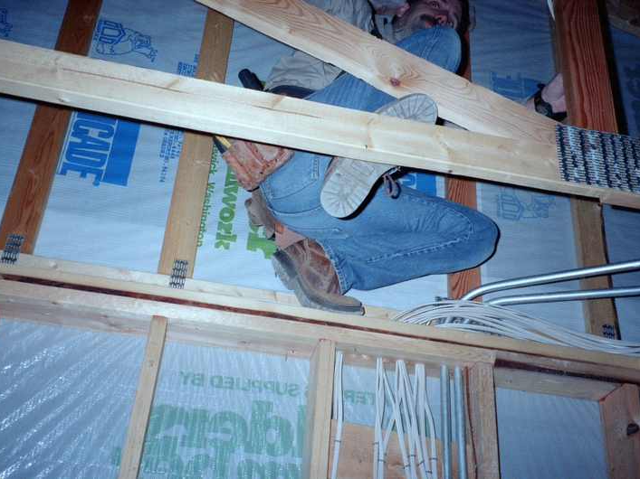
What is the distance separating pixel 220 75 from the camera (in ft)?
7.03

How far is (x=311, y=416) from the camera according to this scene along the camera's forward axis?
1527 mm

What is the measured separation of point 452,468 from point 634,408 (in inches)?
28.6

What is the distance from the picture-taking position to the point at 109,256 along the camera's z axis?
1801 mm

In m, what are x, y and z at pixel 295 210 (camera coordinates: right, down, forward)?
(-0.08, -0.09, 1.61)

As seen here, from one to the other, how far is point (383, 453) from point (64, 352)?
1072 millimetres

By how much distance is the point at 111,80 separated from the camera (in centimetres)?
110

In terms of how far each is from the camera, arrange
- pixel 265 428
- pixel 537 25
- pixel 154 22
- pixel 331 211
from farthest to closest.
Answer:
pixel 537 25, pixel 154 22, pixel 265 428, pixel 331 211

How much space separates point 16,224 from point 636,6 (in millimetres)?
3175

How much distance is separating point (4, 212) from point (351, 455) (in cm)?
145

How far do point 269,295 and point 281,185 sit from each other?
17.6 inches

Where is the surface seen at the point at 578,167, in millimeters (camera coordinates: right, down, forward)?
(668, -186, 1283)

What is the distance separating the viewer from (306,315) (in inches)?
65.0

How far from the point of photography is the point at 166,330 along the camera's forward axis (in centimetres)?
159

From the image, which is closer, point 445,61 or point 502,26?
point 445,61

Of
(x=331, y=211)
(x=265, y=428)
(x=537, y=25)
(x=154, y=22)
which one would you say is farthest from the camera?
(x=537, y=25)

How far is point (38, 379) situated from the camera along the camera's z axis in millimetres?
1579

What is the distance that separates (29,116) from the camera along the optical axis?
1.97 metres

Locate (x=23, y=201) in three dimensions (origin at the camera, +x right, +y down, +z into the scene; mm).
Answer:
(-1061, -137, 1794)

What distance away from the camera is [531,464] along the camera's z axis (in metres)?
1.76

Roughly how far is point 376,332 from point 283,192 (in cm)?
56

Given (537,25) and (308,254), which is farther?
(537,25)

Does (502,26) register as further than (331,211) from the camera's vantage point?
Yes
